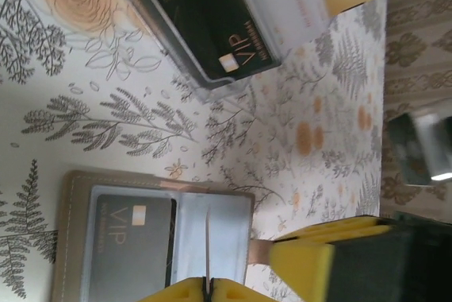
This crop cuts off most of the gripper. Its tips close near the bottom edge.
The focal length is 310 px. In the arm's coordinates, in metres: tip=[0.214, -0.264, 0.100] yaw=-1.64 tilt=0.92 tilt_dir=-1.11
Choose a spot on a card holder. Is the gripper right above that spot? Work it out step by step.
Card holder: pixel (63, 252)
Spot straight below the gripper: (78, 249)
Error right in the image ≈ -0.006 m
Error up in the image ≈ 0.000 m
Image right, in the arm's axes = (cos(yaw), sin(yaw)) = (cos(-1.64), sin(-1.64)) = (-0.069, -0.998)
Image up, in the arm's axes = (-sin(yaw), cos(yaw)) = (0.998, -0.069)
Move = error right × image right + error up × image up = -0.006 × (-0.069, -0.998) + 0.000 × (0.998, -0.069) = (0.000, 0.006) m
Target = tip + move = (0.214, -0.264) + (0.000, 0.006) = (0.214, -0.258) m
Distance to move = √(0.000² + 0.006²) = 0.006 m
Lined up (within 0.02 m)? 0.006 < 0.02, so yes
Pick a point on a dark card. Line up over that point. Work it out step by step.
Dark card: pixel (127, 244)
Spot straight below the gripper: (78, 249)
Error right in the image ≈ 0.026 m
Error up in the image ≈ -0.001 m
Image right, in the arm's axes = (cos(yaw), sin(yaw)) = (cos(-1.64), sin(-1.64)) = (-0.069, -0.998)
Image up, in the arm's axes = (-sin(yaw), cos(yaw)) = (0.998, -0.069)
Move = error right × image right + error up × image up = 0.026 × (-0.069, -0.998) + (-0.001) × (0.998, -0.069) = (-0.003, -0.026) m
Target = tip + move = (0.214, -0.264) + (-0.003, -0.026) = (0.211, -0.290) m
Distance to move = √((-0.003)² + (-0.026)²) = 0.026 m
Lined up to begin with (within 0.02 m)? 0.026 ≥ 0.02, so no
